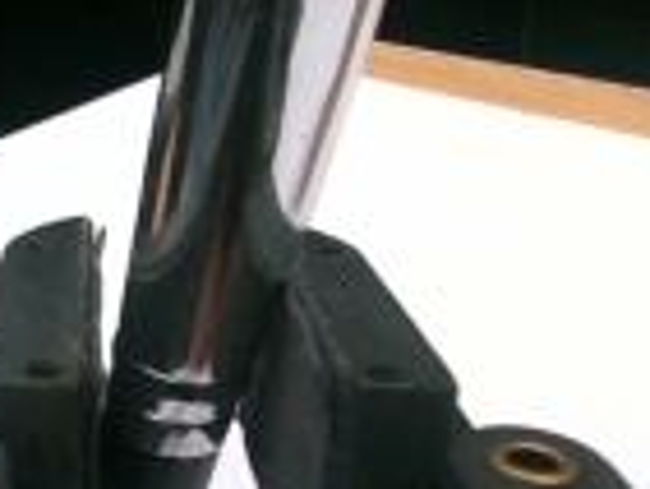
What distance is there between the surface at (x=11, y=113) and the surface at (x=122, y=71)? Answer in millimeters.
209
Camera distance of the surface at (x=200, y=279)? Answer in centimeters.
8.7
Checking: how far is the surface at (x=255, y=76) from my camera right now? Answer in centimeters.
7.9
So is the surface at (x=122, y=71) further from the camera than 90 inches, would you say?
no
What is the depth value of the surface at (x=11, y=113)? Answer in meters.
1.273
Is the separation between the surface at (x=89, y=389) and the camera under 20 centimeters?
yes
